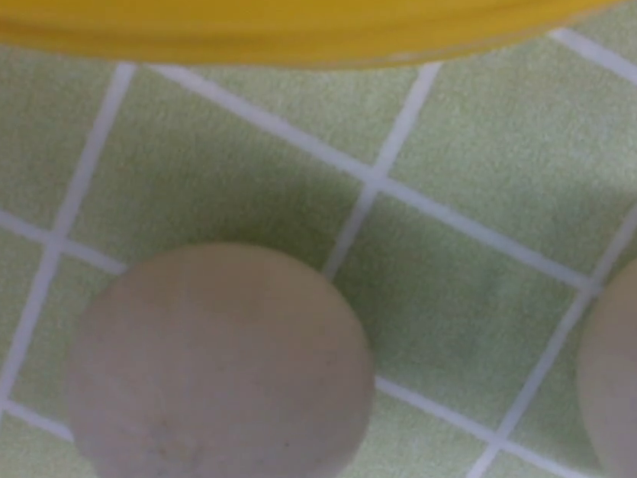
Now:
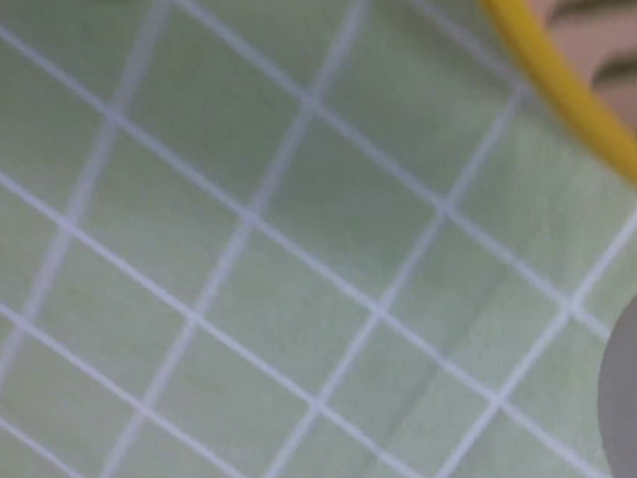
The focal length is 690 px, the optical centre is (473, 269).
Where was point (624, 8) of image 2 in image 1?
out of view
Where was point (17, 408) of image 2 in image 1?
out of view
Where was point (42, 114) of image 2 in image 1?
out of view
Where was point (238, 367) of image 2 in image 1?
out of view
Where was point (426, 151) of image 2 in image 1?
out of view
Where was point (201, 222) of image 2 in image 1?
out of view
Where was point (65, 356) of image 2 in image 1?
out of view
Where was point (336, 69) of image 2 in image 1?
out of view
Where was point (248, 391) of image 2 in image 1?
out of view
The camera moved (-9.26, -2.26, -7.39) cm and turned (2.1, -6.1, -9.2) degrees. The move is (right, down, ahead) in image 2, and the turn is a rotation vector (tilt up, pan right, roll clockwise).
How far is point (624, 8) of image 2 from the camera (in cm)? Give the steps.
In image 1: out of view, so can't triangulate
Depth: about 16.1 cm
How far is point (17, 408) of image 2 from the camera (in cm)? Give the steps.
In image 1: out of view, so can't triangulate
Depth: about 24.8 cm
